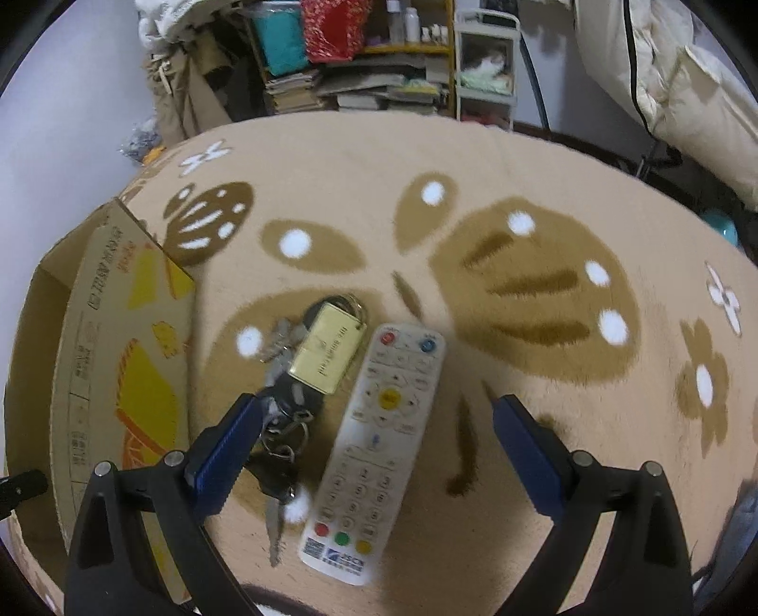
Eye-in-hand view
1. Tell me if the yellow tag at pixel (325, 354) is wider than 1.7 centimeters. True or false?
true
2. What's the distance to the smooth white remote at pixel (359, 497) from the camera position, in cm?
12.2 centimeters
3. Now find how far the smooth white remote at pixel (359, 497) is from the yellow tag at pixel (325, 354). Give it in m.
0.083 meters
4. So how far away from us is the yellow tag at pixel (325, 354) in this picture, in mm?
168 millimeters
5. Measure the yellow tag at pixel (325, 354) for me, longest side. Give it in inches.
1.9 inches
